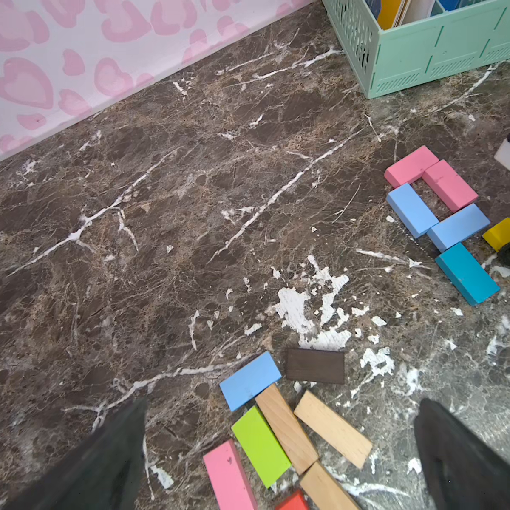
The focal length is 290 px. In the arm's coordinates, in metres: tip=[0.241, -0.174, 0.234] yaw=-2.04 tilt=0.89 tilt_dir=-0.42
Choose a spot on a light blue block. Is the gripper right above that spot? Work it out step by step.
Light blue block: at (403, 199)
Where the gripper would land: (294, 397)
Error right in the image ≈ 0.140 m
Error up in the image ≈ 0.206 m
Image right, in the arm's axes = (cos(yaw), sin(yaw)) = (cos(-2.04), sin(-2.04)) = (-0.452, -0.892)
Image up, in the arm's axes = (-sin(yaw), cos(yaw)) = (0.892, -0.452)
Move = error right × image right + error up × image up = 0.140 × (-0.452, -0.892) + 0.206 × (0.892, -0.452) = (0.120, -0.218) m
Goal = tip + move = (0.241, -0.174) + (0.120, -0.218) = (0.361, -0.392) m
Distance to move = √(0.120² + (-0.218)²) = 0.249 m
Lined up (within 0.02 m)? 0.249 ≥ 0.02, so no
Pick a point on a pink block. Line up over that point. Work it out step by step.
Pink block: at (222, 461)
Where the gripper would land: (294, 397)
Error right in the image ≈ -0.070 m
Error up in the image ≈ -0.051 m
Image right, in the arm's axes = (cos(yaw), sin(yaw)) = (cos(-2.04), sin(-2.04)) = (-0.452, -0.892)
Image up, in the arm's axes = (-sin(yaw), cos(yaw)) = (0.892, -0.452)
Move = error right × image right + error up × image up = -0.070 × (-0.452, -0.892) + (-0.051) × (0.892, -0.452) = (-0.014, 0.085) m
Goal = tip + move = (0.241, -0.174) + (-0.014, 0.085) = (0.227, -0.089) m
Distance to move = √((-0.014)² + 0.085²) = 0.086 m
Already lined up (within 0.02 m)? 0.086 ≥ 0.02, so no
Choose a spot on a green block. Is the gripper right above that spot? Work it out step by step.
Green block: at (250, 429)
Where the gripper would land: (294, 397)
Error right in the image ≈ -0.043 m
Error up in the image ≈ -0.026 m
Image right, in the arm's axes = (cos(yaw), sin(yaw)) = (cos(-2.04), sin(-2.04)) = (-0.452, -0.892)
Image up, in the arm's axes = (-sin(yaw), cos(yaw)) = (0.892, -0.452)
Move = error right × image right + error up × image up = -0.043 × (-0.452, -0.892) + (-0.026) × (0.892, -0.452) = (-0.004, 0.050) m
Goal = tip + move = (0.241, -0.174) + (-0.004, 0.050) = (0.237, -0.124) m
Distance to move = √((-0.004)² + 0.050²) = 0.050 m
Lined up (within 0.02 m)? 0.050 ≥ 0.02, so no
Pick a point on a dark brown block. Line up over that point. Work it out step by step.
Dark brown block: at (310, 365)
Where the gripper would land: (294, 397)
Error right in the image ≈ 0.017 m
Error up in the image ≈ 0.028 m
Image right, in the arm's axes = (cos(yaw), sin(yaw)) = (cos(-2.04), sin(-2.04)) = (-0.452, -0.892)
Image up, in the arm's axes = (-sin(yaw), cos(yaw)) = (0.892, -0.452)
Move = error right × image right + error up × image up = 0.017 × (-0.452, -0.892) + 0.028 × (0.892, -0.452) = (0.017, -0.028) m
Goal = tip + move = (0.241, -0.174) + (0.017, -0.028) = (0.258, -0.202) m
Distance to move = √(0.017² + (-0.028)²) = 0.033 m
Already lined up (within 0.02 m)? 0.033 ≥ 0.02, so no
